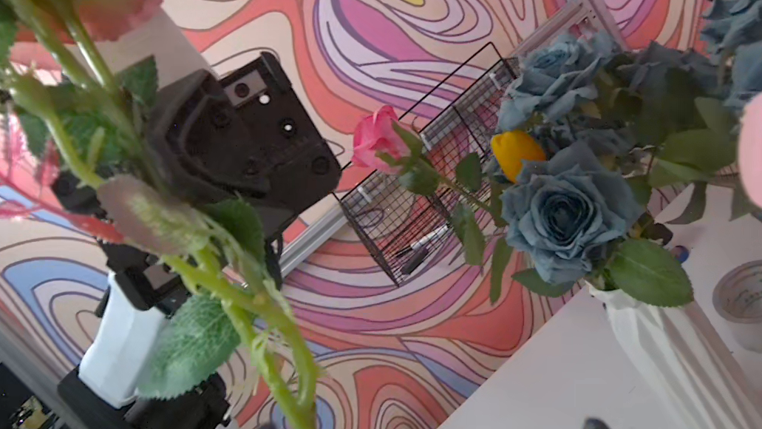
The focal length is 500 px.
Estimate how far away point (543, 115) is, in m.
0.364
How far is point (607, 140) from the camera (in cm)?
36.6
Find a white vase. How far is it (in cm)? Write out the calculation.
Location: (672, 342)
Endpoints: (661, 400), (729, 352)
Size in pixels = √((729 - 661)² + (400 - 352)²) = 83 px
Real size ≈ 7.5 cm
Distance = focal length · real size / size in pixels = 500 · 7.5 / 83 = 45.2 cm
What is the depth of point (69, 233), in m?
0.728
